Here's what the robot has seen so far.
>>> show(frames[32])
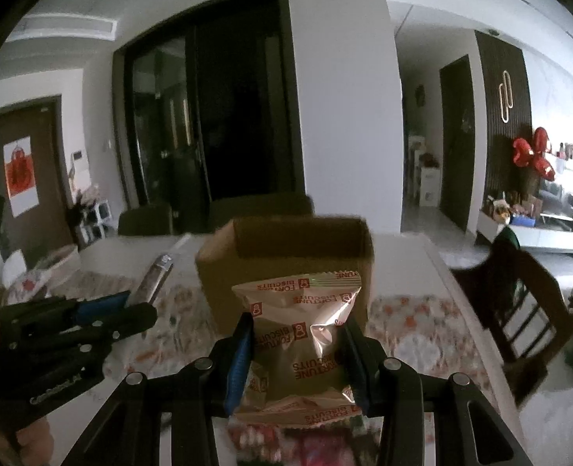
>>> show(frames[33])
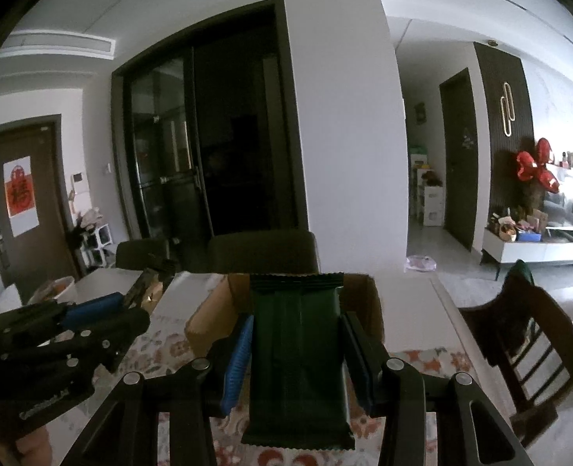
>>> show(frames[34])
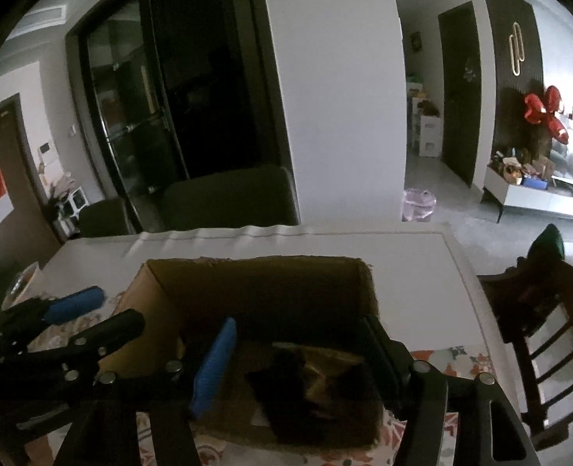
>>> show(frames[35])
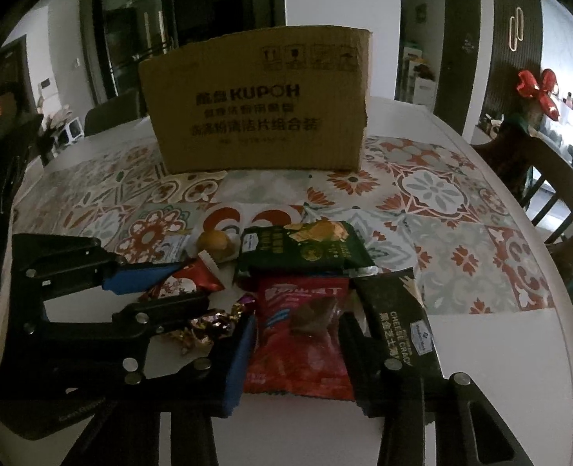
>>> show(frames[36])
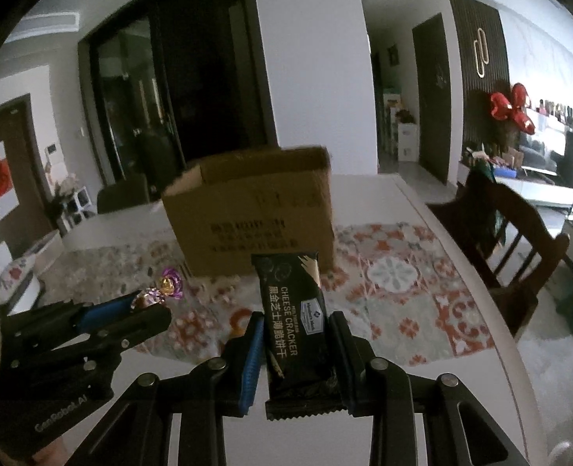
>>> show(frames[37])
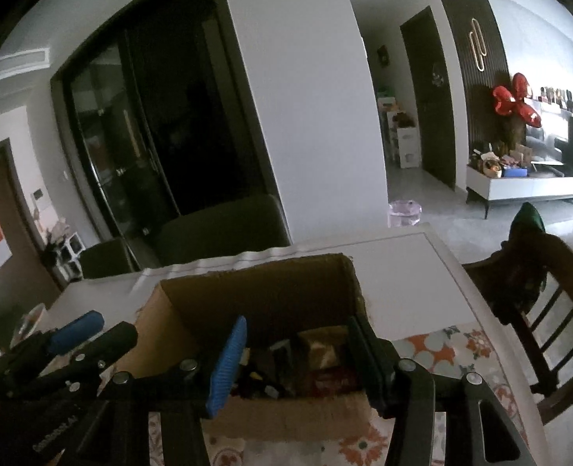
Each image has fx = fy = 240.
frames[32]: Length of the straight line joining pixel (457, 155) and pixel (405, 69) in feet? That's roughly 6.1 ft.
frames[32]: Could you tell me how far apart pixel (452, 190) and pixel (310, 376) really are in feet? My estimate is 10.9 ft.
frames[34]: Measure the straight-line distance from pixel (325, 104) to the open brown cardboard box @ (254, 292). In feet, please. Best guess: 3.5 ft.
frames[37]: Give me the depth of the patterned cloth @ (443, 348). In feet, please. Approximately 0.8 ft.
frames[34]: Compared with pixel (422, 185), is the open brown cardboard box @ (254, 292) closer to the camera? Yep.
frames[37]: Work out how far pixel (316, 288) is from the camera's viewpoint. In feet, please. The depth is 0.8 ft.
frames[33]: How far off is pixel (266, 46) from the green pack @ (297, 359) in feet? Roughly 5.6 ft.
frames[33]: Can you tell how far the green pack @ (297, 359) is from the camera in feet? The green pack @ (297, 359) sits about 0.3 ft away.
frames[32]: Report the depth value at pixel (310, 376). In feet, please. It's roughly 0.3 ft from the lens.
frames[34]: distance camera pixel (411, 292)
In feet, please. Close to 1.1 ft.
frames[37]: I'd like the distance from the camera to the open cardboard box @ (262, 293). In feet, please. Depth: 0.9 ft.
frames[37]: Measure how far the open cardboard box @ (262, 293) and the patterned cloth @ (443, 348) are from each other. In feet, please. My estimate is 0.8 ft.
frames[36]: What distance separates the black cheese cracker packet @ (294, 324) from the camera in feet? 0.4 ft or so.
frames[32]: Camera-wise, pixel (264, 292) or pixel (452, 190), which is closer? Pretty sure it's pixel (264, 292).
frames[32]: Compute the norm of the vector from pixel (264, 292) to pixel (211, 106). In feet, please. ~5.7 ft
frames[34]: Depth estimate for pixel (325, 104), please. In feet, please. About 3.4 ft.
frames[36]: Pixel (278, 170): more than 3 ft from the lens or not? Nope.
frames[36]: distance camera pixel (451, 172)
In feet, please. It's about 7.0 ft away.
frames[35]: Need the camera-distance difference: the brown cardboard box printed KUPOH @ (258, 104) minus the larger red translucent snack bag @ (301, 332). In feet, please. My estimate is 0.3 ft.
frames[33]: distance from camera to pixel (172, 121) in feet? About 5.0 ft.
